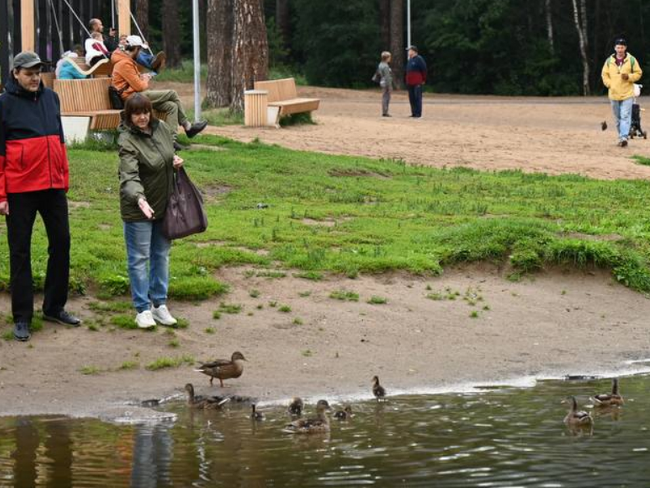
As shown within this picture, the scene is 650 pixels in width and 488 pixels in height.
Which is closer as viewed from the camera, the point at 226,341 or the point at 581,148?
the point at 226,341

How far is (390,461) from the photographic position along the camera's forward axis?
870 centimetres

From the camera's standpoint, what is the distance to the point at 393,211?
56.0ft

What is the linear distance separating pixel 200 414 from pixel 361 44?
4849 cm

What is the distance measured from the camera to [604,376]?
38.1 feet

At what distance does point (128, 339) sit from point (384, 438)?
10.00ft

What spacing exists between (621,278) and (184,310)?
4560 millimetres

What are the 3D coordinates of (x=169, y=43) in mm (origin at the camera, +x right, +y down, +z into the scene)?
(-5345, -6908, 51212)

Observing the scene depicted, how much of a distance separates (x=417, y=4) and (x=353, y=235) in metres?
43.4

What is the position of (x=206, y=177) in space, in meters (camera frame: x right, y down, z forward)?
(-1.45, -0.82, 18.25)

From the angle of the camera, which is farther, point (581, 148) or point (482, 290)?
point (581, 148)

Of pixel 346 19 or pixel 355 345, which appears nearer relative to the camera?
pixel 355 345

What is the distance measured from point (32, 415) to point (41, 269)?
2868 mm

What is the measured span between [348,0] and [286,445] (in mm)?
49414

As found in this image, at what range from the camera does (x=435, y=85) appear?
56579 millimetres

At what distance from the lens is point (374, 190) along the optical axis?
18.7m

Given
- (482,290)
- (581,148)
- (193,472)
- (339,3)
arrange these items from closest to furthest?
(193,472), (482,290), (581,148), (339,3)

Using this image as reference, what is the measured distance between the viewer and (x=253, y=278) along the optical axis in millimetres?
13409

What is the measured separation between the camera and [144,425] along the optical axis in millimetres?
9619

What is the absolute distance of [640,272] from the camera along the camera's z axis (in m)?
14.7

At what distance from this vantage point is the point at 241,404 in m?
10.4

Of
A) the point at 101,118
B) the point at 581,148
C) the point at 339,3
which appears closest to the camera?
the point at 101,118

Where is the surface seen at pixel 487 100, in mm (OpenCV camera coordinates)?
(4942, -4348, 45472)
